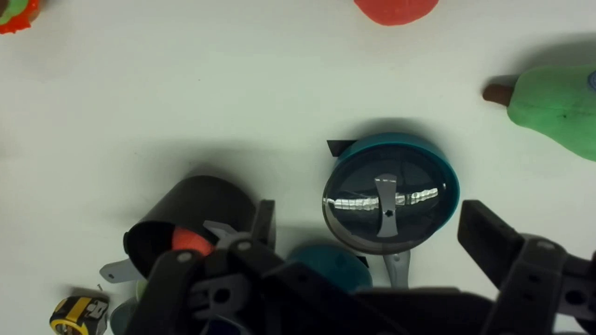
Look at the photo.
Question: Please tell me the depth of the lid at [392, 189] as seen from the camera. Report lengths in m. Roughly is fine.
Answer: Approximately 0.29 m.

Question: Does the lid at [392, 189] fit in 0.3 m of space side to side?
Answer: Yes.

